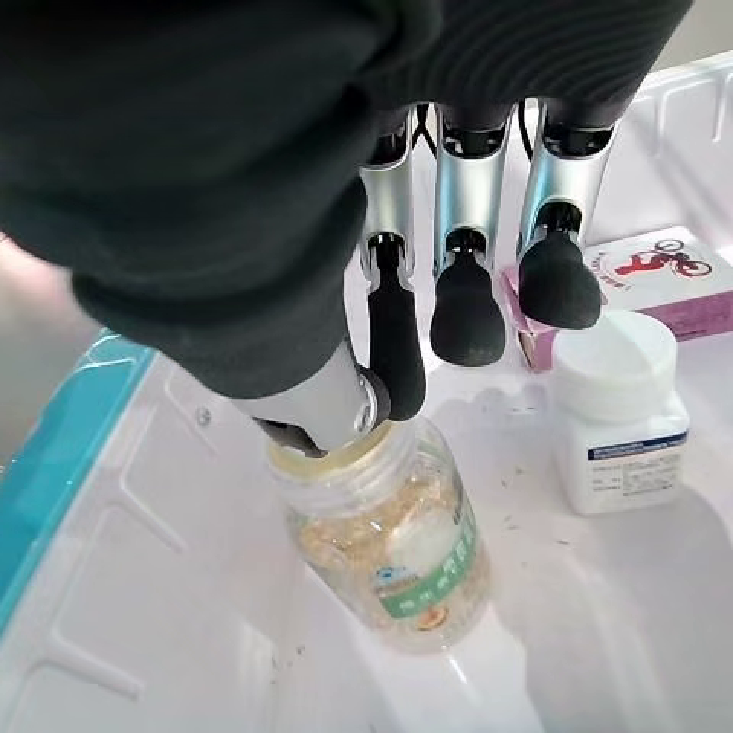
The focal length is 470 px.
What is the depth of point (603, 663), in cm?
14.1
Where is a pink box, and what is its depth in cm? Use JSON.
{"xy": [661, 274], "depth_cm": 24.1}
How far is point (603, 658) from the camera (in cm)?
14.2
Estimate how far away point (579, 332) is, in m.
0.155
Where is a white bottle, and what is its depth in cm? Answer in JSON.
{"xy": [620, 416], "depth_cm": 14.6}
